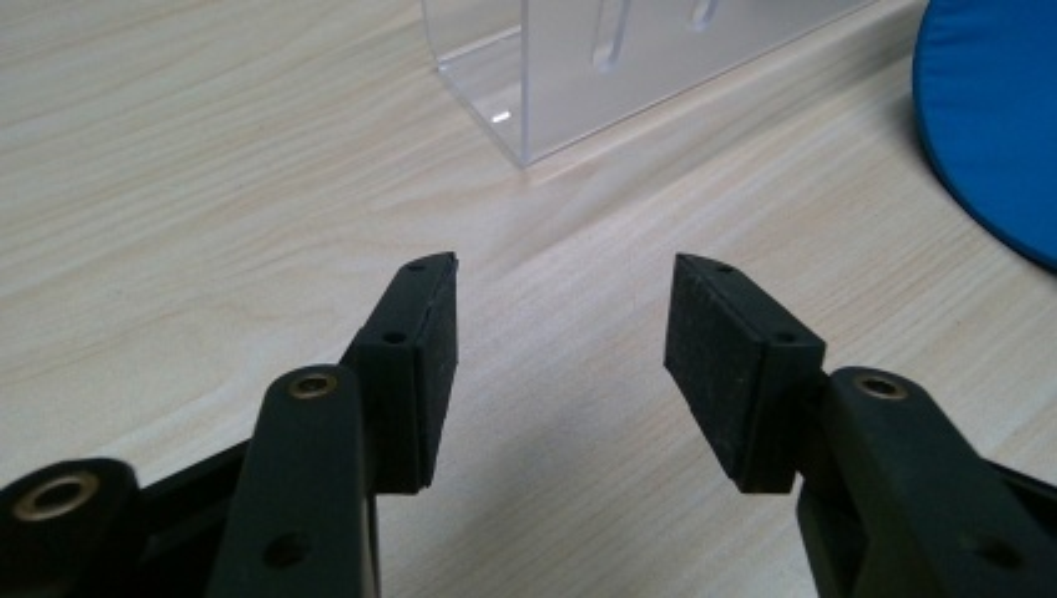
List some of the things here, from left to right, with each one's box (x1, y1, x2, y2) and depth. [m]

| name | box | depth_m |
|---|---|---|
| clear acrylic holder | [421, 0, 873, 167] | 0.150 |
| blue round mat | [912, 0, 1057, 272] | 0.183 |

